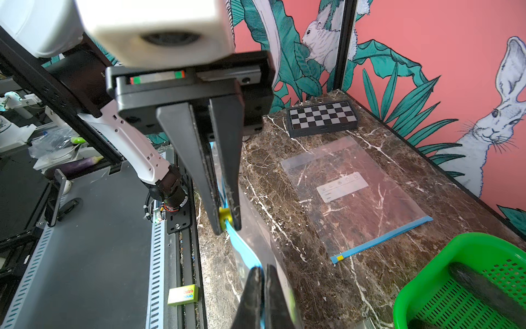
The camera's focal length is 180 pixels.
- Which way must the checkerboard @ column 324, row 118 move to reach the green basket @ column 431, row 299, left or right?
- Right.
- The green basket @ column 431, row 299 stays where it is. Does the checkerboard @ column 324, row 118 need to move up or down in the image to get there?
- Down.
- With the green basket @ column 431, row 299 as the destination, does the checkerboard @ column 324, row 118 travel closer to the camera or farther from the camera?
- Closer.
